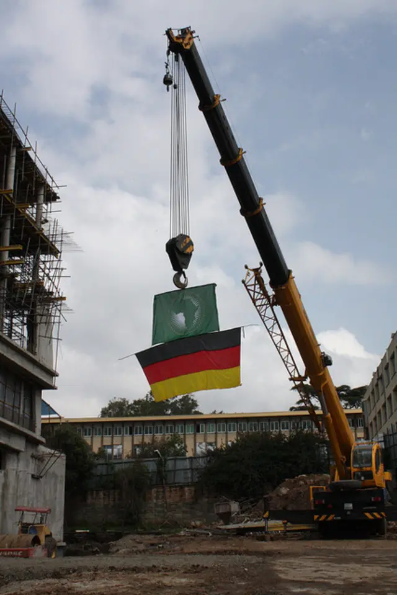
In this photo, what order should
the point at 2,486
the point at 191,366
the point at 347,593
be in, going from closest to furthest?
the point at 347,593
the point at 191,366
the point at 2,486

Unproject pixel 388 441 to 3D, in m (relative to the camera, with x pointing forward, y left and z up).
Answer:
(50.03, -15.15, -11.50)

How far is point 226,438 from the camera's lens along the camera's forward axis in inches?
3012

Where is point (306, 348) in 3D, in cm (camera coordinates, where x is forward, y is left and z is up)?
(2439, -419, -201)

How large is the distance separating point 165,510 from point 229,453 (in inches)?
283

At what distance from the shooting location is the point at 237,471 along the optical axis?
169 ft

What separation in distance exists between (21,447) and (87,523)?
16198 millimetres

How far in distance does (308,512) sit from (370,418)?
132ft

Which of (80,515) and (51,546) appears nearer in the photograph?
(51,546)

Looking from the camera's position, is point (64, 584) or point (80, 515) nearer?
point (64, 584)

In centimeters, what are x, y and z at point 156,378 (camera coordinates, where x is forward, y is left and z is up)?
(2245, 150, -289)

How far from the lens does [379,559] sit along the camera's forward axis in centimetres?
1666

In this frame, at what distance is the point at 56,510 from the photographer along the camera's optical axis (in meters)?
44.2

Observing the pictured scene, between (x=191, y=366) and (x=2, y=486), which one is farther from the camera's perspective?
(x=2, y=486)

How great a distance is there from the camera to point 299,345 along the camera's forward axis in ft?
80.1

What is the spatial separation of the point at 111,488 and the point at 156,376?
36.1m

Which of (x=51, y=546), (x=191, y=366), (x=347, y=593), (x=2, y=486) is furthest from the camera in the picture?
(x=2, y=486)

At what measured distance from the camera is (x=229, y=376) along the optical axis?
22.0 m

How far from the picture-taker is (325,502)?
25.1 meters

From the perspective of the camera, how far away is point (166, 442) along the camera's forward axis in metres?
71.1

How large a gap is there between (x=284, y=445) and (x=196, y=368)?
32912mm

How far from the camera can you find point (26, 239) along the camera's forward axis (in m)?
44.8

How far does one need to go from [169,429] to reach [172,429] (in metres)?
0.31
